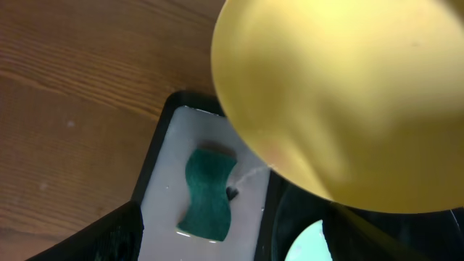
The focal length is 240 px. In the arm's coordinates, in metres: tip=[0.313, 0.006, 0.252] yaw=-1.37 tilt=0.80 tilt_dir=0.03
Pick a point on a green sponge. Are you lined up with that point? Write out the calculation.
Green sponge: pixel (205, 223)
Spot straight below the gripper: (201, 210)
Gap right in the picture ≈ 0.006 m
Gap up in the picture ≈ -0.016 m
Picture right, in the arm's axes = (cos(yaw), sin(yaw)) = (cos(-1.37), sin(-1.37)) = (0.199, -0.980)
Picture up, in the arm's axes = (-sin(yaw), cos(yaw)) = (0.980, 0.199)
Move = gap right * picture right + gap up * picture up = 0.006 * (0.199, -0.980) + (-0.016) * (0.980, 0.199) = (-0.014, -0.009) m
Target = tip + move = (0.313, 0.006) + (-0.014, -0.009) = (0.299, -0.003) m
Distance to move = sqrt((-0.014)^2 + (-0.009)^2) = 0.017 m
Lined up (within 0.02 m)? 0.017 < 0.02, so yes
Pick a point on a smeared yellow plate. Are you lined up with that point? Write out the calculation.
Smeared yellow plate: pixel (338, 69)
Spot straight below the gripper: (201, 210)
Gap right in the picture ≈ 0.068 m
Gap up in the picture ≈ 0.084 m
Picture right, in the arm's axes = (cos(yaw), sin(yaw)) = (cos(-1.37), sin(-1.37)) = (0.199, -0.980)
Picture up, in the arm's axes = (-sin(yaw), cos(yaw)) = (0.980, 0.199)
Move = gap right * picture right + gap up * picture up = 0.068 * (0.199, -0.980) + 0.084 * (0.980, 0.199) = (0.096, -0.050) m
Target = tip + move = (0.313, 0.006) + (0.096, -0.050) = (0.409, -0.044) m
Distance to move = sqrt(0.096^2 + (-0.050)^2) = 0.108 m
Lined up (within 0.02 m)? 0.108 >= 0.02, so no
